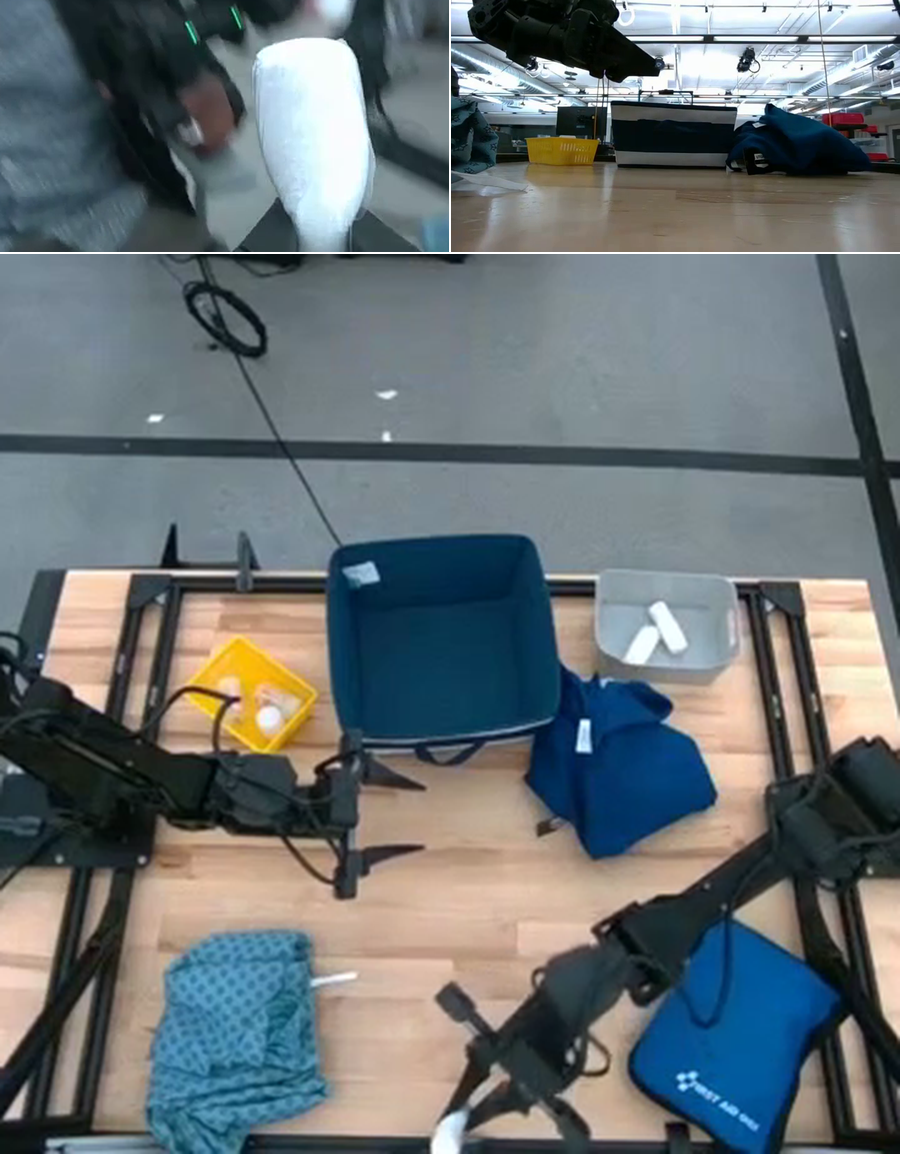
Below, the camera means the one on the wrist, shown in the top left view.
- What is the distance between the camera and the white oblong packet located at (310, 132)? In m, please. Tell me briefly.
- The white oblong packet located at (310, 132) has a depth from the camera of 0.087 metres.
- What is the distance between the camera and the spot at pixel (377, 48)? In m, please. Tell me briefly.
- The spot at pixel (377, 48) has a depth from the camera of 0.516 metres.
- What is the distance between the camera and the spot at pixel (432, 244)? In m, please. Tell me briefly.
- The spot at pixel (432, 244) has a depth from the camera of 0.295 metres.
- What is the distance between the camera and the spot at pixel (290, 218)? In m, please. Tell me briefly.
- The spot at pixel (290, 218) has a depth from the camera of 0.087 metres.
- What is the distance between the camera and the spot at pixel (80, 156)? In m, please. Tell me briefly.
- The spot at pixel (80, 156) has a depth from the camera of 0.710 metres.
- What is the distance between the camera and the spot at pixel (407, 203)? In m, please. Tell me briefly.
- The spot at pixel (407, 203) has a depth from the camera of 0.461 metres.
